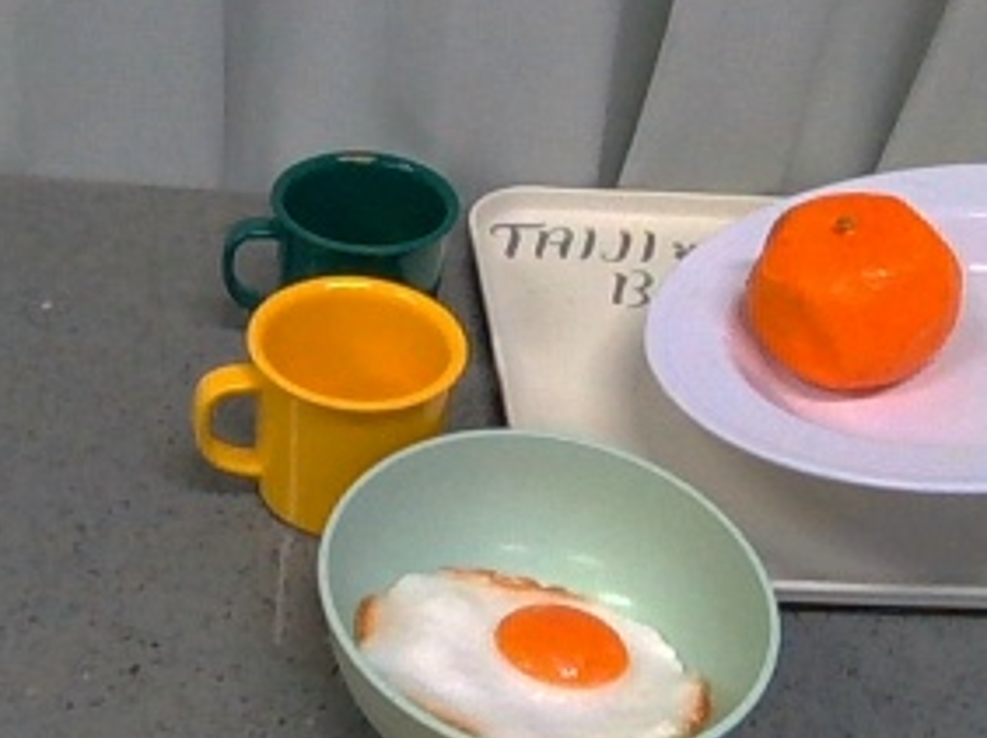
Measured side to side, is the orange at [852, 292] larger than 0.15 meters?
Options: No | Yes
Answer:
No
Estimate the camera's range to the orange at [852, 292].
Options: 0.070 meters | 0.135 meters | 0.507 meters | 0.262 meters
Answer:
0.507 meters
